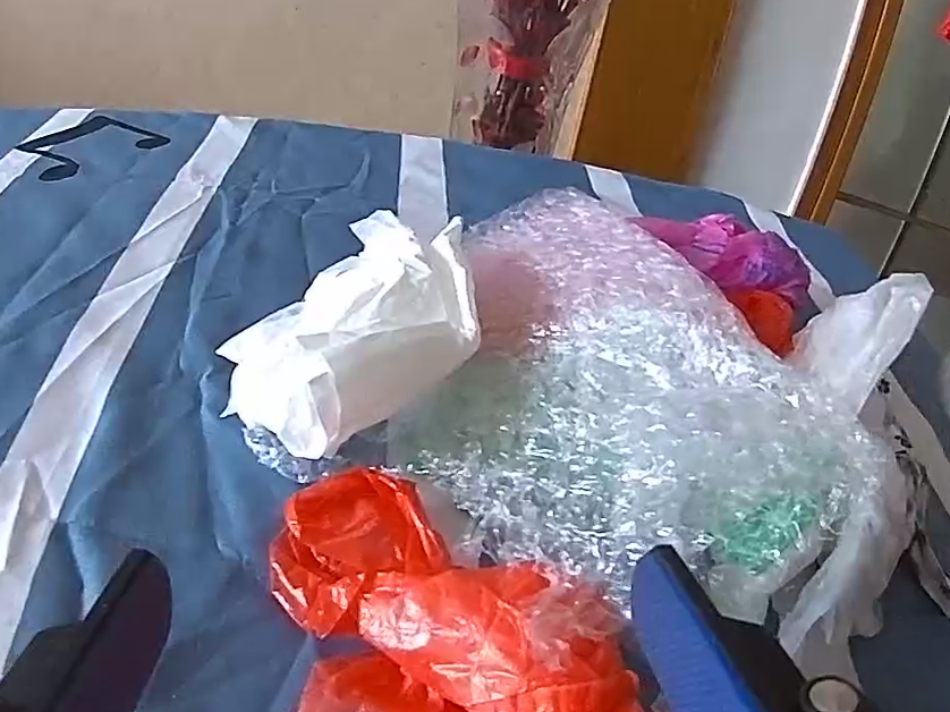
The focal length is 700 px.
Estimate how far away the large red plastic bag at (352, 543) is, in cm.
19.7
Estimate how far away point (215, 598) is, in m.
0.182
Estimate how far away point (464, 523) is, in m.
0.194
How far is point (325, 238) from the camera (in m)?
0.342
